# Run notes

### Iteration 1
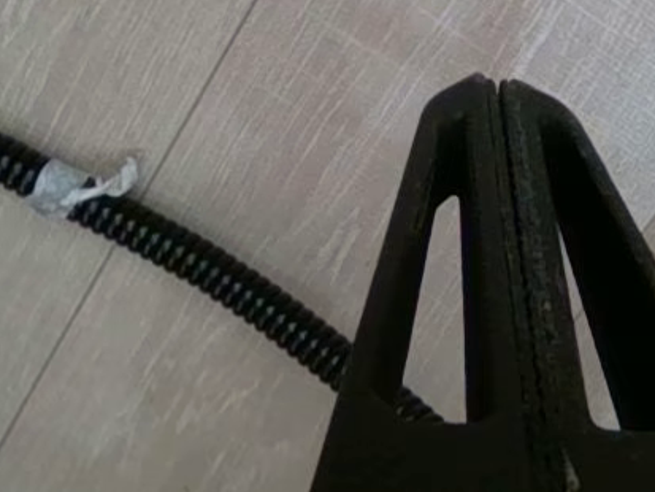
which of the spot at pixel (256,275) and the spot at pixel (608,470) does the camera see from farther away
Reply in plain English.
Probably the spot at pixel (256,275).

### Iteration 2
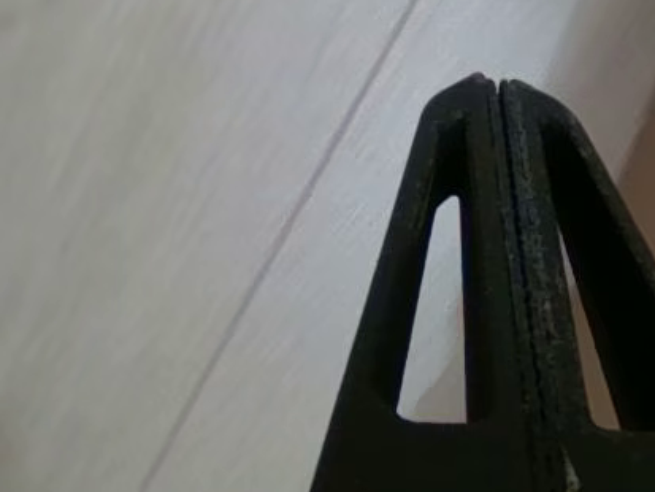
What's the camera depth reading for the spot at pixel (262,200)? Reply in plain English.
Its depth is about 37.7 centimetres.

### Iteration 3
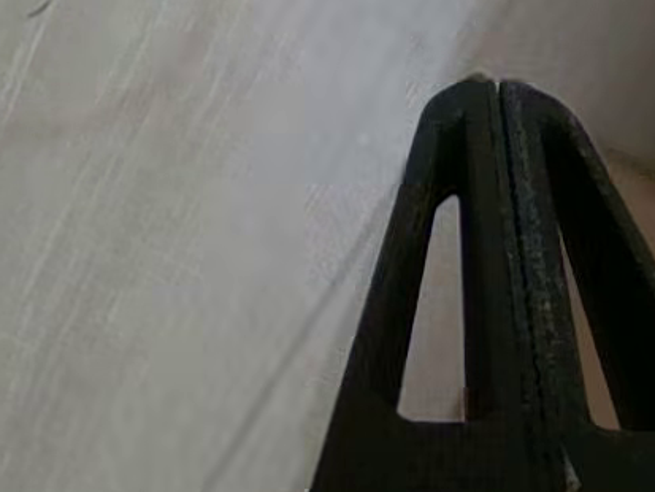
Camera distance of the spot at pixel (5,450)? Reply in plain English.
I'd estimate 33.6 centimetres.
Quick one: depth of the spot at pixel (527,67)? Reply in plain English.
Close to 31.3 centimetres.
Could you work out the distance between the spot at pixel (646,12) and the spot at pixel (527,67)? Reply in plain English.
Best guess: 4.2 centimetres.

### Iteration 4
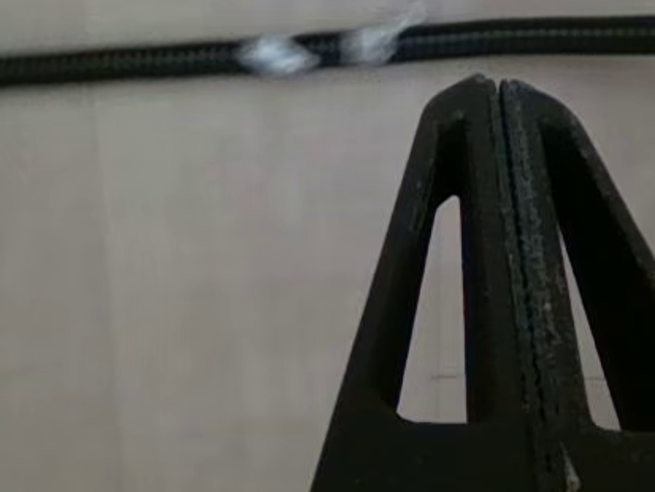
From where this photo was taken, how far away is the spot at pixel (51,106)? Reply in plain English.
That's 63.2 centimetres.
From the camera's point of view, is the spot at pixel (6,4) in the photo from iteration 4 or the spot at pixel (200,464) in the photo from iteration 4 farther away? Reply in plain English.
The spot at pixel (200,464) in the photo from iteration 4 is the farther one.
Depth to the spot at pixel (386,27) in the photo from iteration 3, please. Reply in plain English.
Roughly 30.5 centimetres from the viewpoint.
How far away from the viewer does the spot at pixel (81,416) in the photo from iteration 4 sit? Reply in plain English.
That's 71.5 centimetres.
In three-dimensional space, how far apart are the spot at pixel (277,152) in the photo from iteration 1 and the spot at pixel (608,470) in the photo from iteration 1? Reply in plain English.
The distance is about 29.6 centimetres.
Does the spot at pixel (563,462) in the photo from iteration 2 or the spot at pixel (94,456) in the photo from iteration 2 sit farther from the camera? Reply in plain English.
The spot at pixel (94,456) in the photo from iteration 2 is further.
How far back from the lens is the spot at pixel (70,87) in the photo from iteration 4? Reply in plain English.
Around 62.6 centimetres.
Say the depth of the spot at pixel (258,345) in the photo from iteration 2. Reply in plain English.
Approximately 39.7 centimetres.
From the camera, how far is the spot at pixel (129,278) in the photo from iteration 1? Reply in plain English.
It's 39.3 centimetres away.
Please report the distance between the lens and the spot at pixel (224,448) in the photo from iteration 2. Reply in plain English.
41.0 centimetres, roughly.
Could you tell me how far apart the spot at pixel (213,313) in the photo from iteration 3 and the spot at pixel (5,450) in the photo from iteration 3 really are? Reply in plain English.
About 7.8 centimetres, straight-line.
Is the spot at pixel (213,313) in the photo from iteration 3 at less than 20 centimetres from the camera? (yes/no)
no
